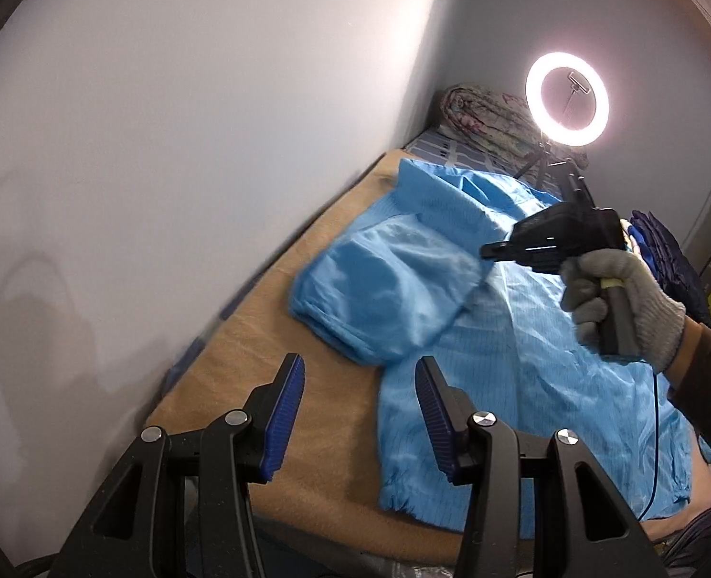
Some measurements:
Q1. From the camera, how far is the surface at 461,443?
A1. About 6.9cm.

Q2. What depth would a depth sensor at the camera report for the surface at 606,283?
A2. Around 18.4cm.

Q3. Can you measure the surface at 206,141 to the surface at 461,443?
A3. That's roughly 19.6cm.

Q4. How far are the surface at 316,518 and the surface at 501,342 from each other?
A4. 22.2cm

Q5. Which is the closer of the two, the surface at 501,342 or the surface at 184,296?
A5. The surface at 184,296, it seems.

